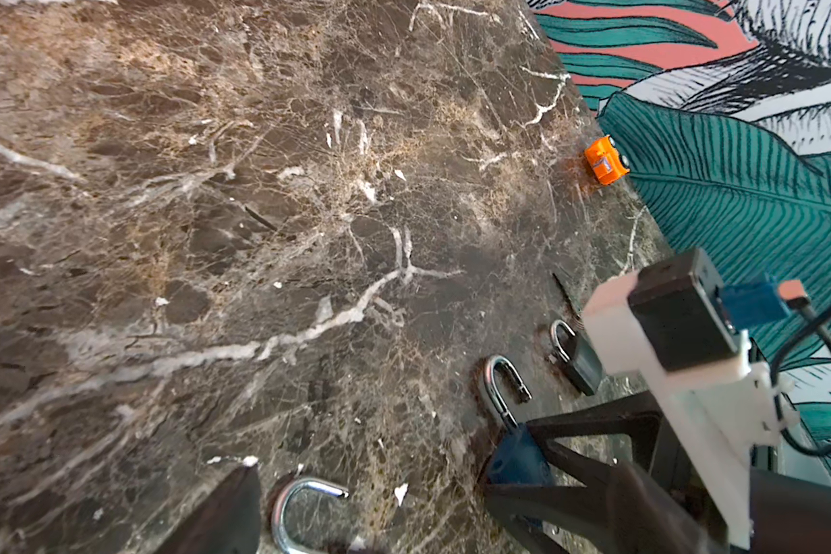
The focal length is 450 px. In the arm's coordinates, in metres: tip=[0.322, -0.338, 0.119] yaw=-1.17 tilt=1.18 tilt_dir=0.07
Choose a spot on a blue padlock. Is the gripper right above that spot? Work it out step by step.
Blue padlock: pixel (519, 455)
Where the gripper would land: (240, 522)
Error right in the picture ≈ 0.136 m
Error up in the picture ≈ 0.032 m
Picture right, in the arm's axes = (cos(yaw), sin(yaw)) = (cos(-1.17), sin(-1.17)) = (0.390, -0.921)
Picture up, in the arm's axes = (-sin(yaw), cos(yaw)) = (0.921, 0.390)
Move = error right × picture right + error up × picture up = 0.136 × (0.390, -0.921) + 0.032 × (0.921, 0.390) = (0.083, -0.113) m
Target = tip + move = (0.322, -0.338) + (0.083, -0.113) = (0.405, -0.451) m
Length of the move = √(0.083² + (-0.113)²) = 0.140 m
Lined up (within 0.02 m)? 0.140 ≥ 0.02, so no
